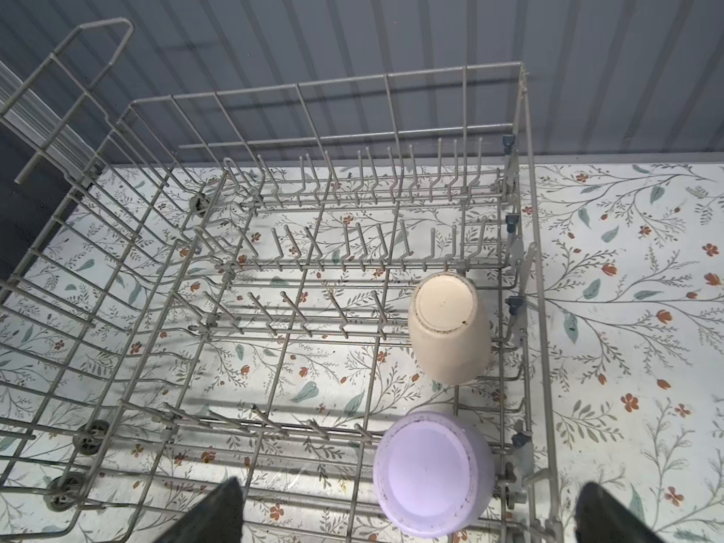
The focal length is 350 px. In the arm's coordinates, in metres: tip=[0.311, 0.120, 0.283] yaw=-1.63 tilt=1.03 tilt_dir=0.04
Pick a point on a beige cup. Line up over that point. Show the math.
Beige cup: pixel (446, 315)
Spot straight below the gripper: (437, 516)
Gap right in the picture: about 0.011 m
Gap up in the picture: about 0.122 m
Picture right, in the arm's axes = (cos(yaw), sin(yaw)) = (cos(-1.63), sin(-1.63)) = (-0.059, -0.998)
Picture up, in the arm's axes = (-sin(yaw), cos(yaw)) = (0.998, -0.059)
Move = gap right * picture right + gap up * picture up = 0.011 * (-0.059, -0.998) + 0.122 * (0.998, -0.059) = (0.121, -0.018) m
Target = tip + move = (0.311, 0.120) + (0.121, -0.018) = (0.432, 0.102) m
Distance to move = sqrt(0.121^2 + (-0.018)^2) = 0.122 m
Lined up already (within 0.02 m)? 0.122 >= 0.02, so no
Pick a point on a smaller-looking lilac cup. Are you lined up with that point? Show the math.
Smaller-looking lilac cup: pixel (433, 463)
Spot straight below the gripper: (437, 516)
Gap right in the picture: about -0.001 m
Gap up in the picture: about 0.024 m
Picture right, in the arm's axes = (cos(yaw), sin(yaw)) = (cos(-1.63), sin(-1.63)) = (-0.059, -0.998)
Picture up, in the arm's axes = (-sin(yaw), cos(yaw)) = (0.998, -0.059)
Move = gap right * picture right + gap up * picture up = -0.001 * (-0.059, -0.998) + 0.024 * (0.998, -0.059) = (0.024, 0.000) m
Target = tip + move = (0.311, 0.120) + (0.024, 0.000) = (0.335, 0.120) m
Distance to move = sqrt(0.024^2 + 0.000^2) = 0.024 m
Lined up (within 0.02 m)? 0.024 >= 0.02, so no
